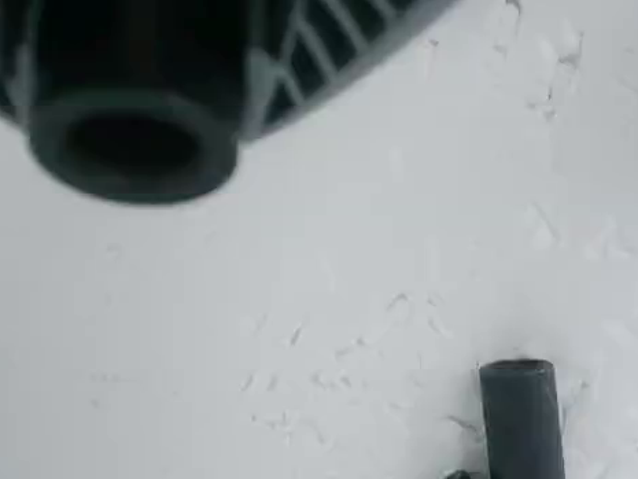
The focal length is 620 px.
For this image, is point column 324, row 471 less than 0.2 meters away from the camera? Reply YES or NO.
NO

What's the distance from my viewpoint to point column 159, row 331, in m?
0.306 meters

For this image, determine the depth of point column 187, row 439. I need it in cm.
29.9 centimeters

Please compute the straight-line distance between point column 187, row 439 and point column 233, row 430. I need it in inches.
0.9 inches

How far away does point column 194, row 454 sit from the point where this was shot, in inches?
11.7 inches

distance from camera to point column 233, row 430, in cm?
30.4 centimeters

